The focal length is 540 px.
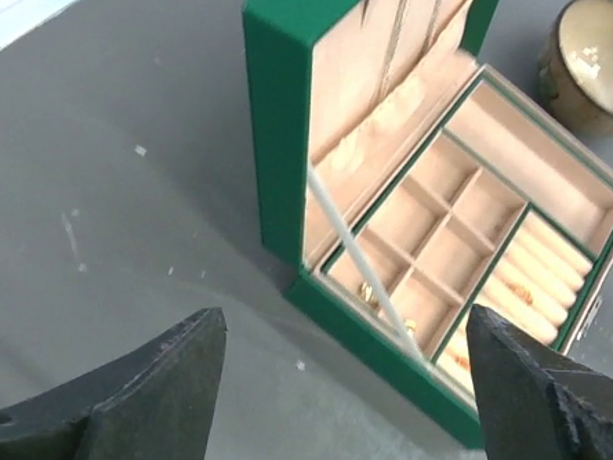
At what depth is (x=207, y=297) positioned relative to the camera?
364mm

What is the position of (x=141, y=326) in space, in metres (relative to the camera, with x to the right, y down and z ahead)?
(-0.105, 0.062, 0.348)

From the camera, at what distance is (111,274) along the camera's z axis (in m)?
0.355

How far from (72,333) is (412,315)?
0.212 metres

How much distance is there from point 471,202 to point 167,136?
225 millimetres

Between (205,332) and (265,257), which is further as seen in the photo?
(265,257)

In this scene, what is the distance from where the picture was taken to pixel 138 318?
1.146 ft

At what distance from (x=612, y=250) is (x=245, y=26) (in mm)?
327

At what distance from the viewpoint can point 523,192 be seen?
1.258 ft

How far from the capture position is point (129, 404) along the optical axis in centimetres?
8.8

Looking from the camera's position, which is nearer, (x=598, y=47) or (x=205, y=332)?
(x=205, y=332)

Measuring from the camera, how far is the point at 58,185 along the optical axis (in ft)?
1.207

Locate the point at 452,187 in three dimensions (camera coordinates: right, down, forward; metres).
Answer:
(0.107, -0.031, 0.391)

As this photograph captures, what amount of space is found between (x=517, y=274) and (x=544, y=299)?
0.083ft

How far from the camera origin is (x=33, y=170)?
36.7 centimetres

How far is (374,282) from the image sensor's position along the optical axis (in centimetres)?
27.7

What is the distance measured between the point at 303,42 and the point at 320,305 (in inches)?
7.73

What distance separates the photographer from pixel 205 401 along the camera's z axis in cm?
13.1

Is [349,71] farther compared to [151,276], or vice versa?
[151,276]

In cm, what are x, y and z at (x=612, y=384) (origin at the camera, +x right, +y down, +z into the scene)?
(5.2, 2.6, 8.7)

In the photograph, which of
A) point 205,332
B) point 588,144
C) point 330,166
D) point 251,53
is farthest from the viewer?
point 588,144

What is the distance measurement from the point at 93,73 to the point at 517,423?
0.388 meters

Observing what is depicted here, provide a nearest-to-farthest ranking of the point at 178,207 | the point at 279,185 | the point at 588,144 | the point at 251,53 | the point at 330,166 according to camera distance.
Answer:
the point at 251,53, the point at 279,185, the point at 330,166, the point at 178,207, the point at 588,144
